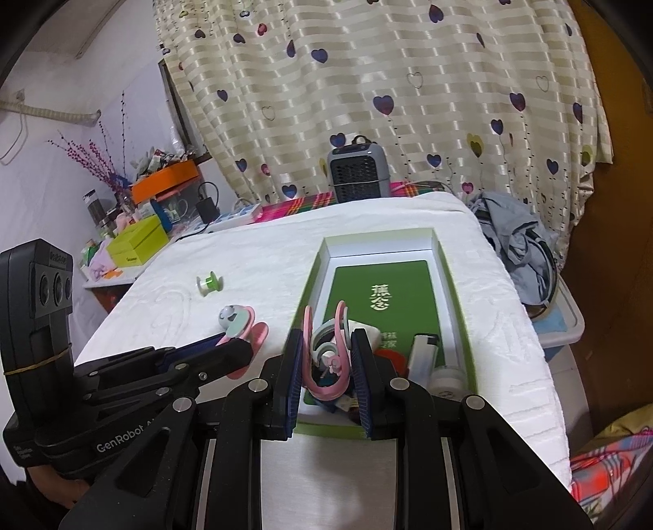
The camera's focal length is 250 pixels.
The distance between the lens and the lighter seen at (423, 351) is 19 centimetres.
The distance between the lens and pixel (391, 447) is 14 centimetres.
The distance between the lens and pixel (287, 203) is 66 centimetres.
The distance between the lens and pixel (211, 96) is 60 centimetres.
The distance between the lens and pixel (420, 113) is 59 centimetres.
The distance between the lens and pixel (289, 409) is 7 centimetres.
